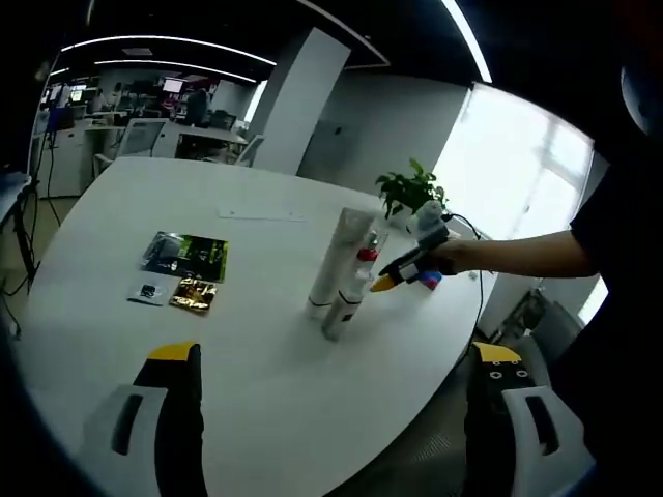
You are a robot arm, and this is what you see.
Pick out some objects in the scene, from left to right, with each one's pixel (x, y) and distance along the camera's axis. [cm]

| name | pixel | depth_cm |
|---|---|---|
| gold foil packet | [195, 295] | 27.1 |
| office chair | [219, 119] | 277.2 |
| office chair | [244, 158] | 179.8 |
| white bottle | [348, 299] | 28.2 |
| green potted plant | [402, 196] | 103.0 |

